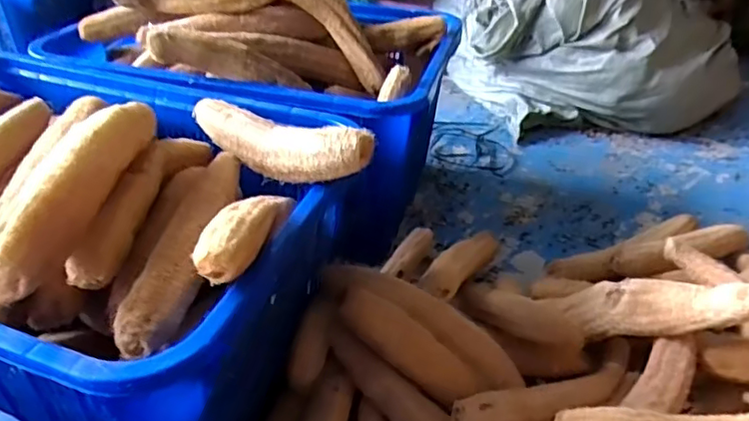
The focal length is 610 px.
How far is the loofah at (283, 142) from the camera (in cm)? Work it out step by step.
Opposite edges: (193, 117), (374, 152)
Actual size ≈ 26.0 cm
Apparent size = √((374 - 193)² + (152 - 117)²) = 184 px
Depth = focal length · actual size / apparent size = 610 · 26.0 / 184 = 86.2 cm
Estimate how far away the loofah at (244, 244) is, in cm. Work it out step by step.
Opposite edges: (281, 196), (211, 285)
Actual size ≈ 13.2 cm
Apparent size = √((281 - 211)² + (285 - 196)²) = 113 px
Depth = focal length · actual size / apparent size = 610 · 13.2 / 113 = 71.3 cm
